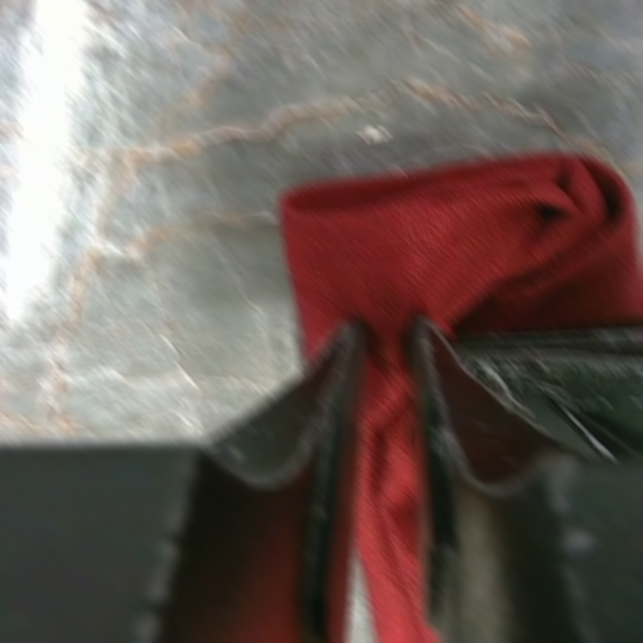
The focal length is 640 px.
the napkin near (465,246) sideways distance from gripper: Right: 2 cm
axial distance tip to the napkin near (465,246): 1 cm
